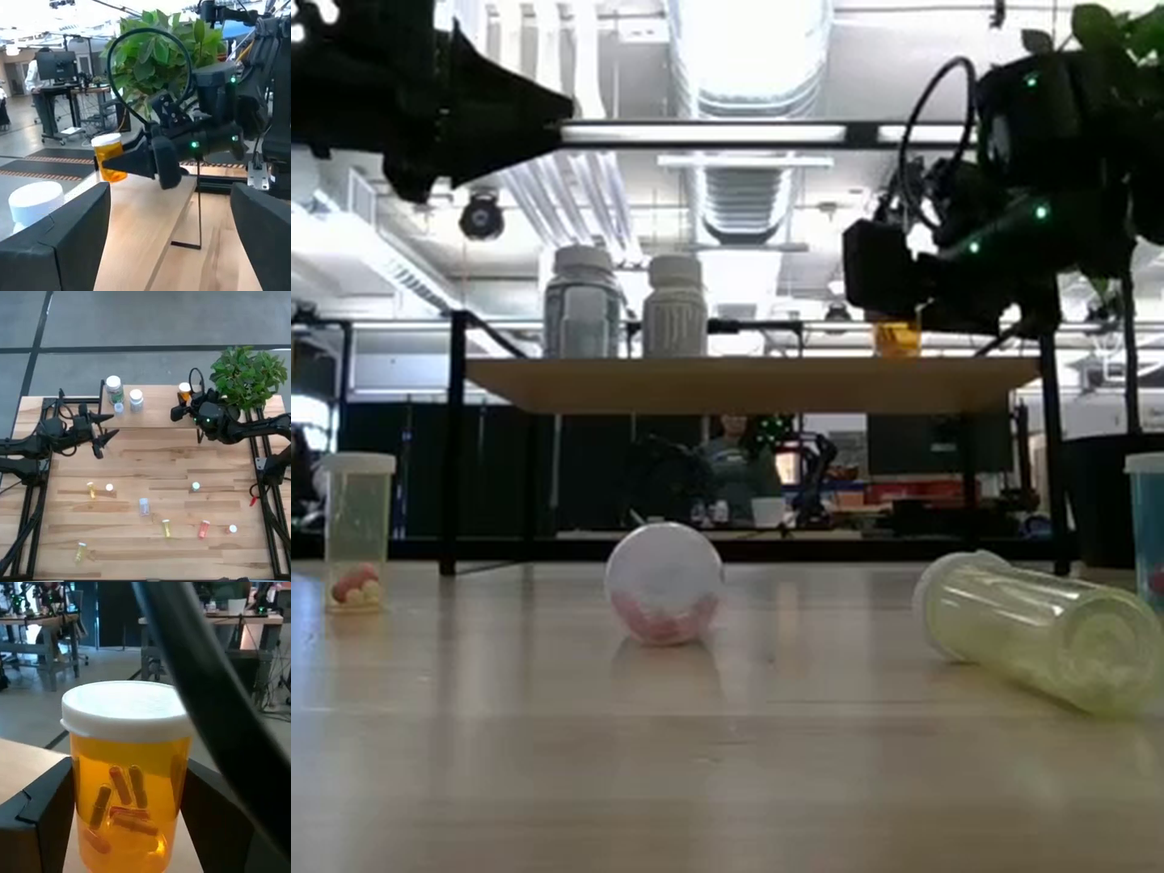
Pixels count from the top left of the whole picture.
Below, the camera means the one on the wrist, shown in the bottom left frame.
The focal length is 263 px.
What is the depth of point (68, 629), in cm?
342.4
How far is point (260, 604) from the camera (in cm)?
248.8
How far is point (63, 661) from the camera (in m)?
3.404
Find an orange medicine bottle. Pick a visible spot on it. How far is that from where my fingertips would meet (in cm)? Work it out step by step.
Where the fingertips would meet: pixel (132, 769), depth ≈ 10.9 cm
Orange medicine bottle: pixel (127, 783), depth ≈ 7.7 cm
Forward = object depth - fingertip depth = 7.7 - 10.9 = -3.2 cm
Right of the fingertips ≈ -0.4 cm
Down from the fingertips ≈ -0.1 cm
Total distance = sqrt(forward^2 + right^2 + down^2) = sqrt((-3.2)^2 + (-0.4)^2 + (-0.1)^2) = 3.2 cm
